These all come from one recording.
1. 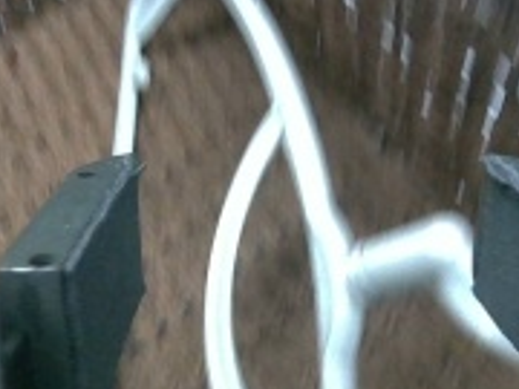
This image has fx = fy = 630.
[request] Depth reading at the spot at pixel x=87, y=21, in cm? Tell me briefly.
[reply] 30.3 cm or so.
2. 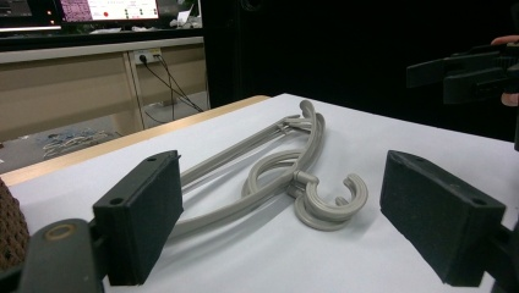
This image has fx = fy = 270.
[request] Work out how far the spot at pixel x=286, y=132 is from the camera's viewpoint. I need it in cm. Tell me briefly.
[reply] Roughly 48.0 cm.
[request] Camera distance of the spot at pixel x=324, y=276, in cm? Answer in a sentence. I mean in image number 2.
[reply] That's 23.3 cm.
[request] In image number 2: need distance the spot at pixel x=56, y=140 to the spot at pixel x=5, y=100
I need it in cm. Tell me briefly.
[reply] Roughly 82.9 cm in a straight line.
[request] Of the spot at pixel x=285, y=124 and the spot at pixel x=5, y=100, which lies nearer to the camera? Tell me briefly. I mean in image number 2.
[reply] Looks like the spot at pixel x=285, y=124.
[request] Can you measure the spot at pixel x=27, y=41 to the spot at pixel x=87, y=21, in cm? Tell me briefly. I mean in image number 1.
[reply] Somewhere around 3.2 cm.
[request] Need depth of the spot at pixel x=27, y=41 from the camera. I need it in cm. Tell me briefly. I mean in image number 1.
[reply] About 30.4 cm.
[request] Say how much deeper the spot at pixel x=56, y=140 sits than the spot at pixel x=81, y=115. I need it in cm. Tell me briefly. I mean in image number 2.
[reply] Approximately 51.2 cm.
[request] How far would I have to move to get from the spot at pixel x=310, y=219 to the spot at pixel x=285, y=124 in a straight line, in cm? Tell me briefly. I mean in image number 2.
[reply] About 21.3 cm.
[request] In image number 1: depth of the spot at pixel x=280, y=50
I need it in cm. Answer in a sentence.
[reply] It's roughly 25.1 cm from the lens.
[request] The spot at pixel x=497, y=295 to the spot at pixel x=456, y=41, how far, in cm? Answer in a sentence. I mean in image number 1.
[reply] I get 9.2 cm.
